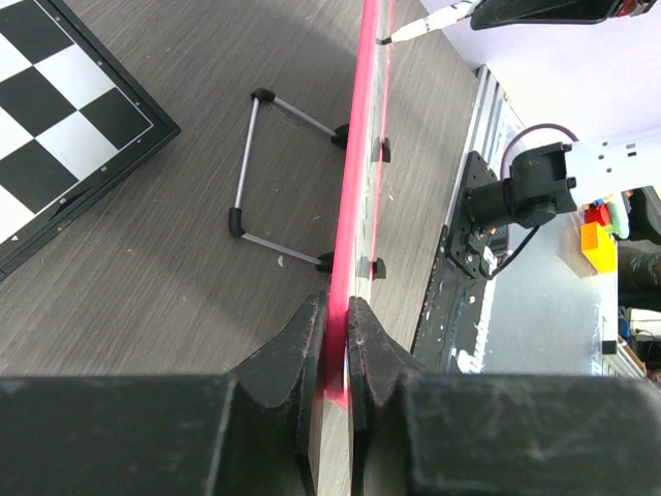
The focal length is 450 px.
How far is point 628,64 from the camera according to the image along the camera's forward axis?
704 millimetres

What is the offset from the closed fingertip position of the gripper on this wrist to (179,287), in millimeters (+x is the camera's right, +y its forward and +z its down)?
(-116, 192, 11)

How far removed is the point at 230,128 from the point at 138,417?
39.6 centimetres

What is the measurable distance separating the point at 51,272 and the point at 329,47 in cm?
38.2

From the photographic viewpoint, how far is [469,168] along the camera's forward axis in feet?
2.146

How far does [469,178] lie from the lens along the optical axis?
2.117ft

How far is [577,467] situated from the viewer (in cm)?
2.9

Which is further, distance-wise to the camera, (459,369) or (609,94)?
(609,94)

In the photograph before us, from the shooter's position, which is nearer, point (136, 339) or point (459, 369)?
point (136, 339)

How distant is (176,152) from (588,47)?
2.244ft

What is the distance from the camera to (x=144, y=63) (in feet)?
1.183

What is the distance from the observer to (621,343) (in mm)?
891

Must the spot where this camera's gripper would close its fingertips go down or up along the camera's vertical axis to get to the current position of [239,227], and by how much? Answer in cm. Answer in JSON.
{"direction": "up", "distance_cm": 3.6}

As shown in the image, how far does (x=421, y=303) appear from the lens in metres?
0.531

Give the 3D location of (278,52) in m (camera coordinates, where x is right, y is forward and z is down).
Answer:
(-0.054, 0.461, -0.202)

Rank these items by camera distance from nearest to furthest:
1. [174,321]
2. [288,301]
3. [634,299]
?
[174,321] → [288,301] → [634,299]

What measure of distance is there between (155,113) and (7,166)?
0.108m

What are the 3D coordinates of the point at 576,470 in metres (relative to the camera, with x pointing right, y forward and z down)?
(0.017, 0.029, 0.015)

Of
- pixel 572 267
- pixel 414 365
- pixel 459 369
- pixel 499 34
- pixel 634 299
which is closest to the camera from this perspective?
pixel 414 365

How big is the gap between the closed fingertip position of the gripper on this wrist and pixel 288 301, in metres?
0.261

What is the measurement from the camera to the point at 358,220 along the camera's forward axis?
144 mm

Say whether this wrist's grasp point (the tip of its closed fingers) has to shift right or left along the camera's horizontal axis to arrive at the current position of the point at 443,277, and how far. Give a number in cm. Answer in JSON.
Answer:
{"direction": "right", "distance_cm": 14.4}

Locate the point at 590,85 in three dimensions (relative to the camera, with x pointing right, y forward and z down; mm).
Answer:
(448, 755, -280)

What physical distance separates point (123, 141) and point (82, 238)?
0.075 m

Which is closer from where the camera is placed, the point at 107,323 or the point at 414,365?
the point at 414,365

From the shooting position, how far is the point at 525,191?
1.764ft

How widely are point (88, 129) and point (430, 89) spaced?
0.486m
